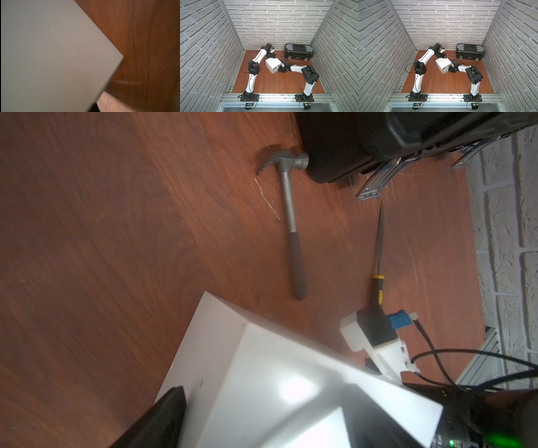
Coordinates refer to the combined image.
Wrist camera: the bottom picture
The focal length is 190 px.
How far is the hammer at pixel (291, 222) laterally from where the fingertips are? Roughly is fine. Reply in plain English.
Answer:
Something like 3 cm right.
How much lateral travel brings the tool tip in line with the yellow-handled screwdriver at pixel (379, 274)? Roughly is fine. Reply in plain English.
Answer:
19 cm right, approximately.
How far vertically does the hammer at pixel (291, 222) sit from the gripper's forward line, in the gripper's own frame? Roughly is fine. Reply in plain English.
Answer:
Just 5 cm up.
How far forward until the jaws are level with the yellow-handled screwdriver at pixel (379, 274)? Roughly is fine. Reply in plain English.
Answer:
Estimated 22 cm.
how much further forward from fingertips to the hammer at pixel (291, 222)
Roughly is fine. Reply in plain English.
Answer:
Close to 18 cm.
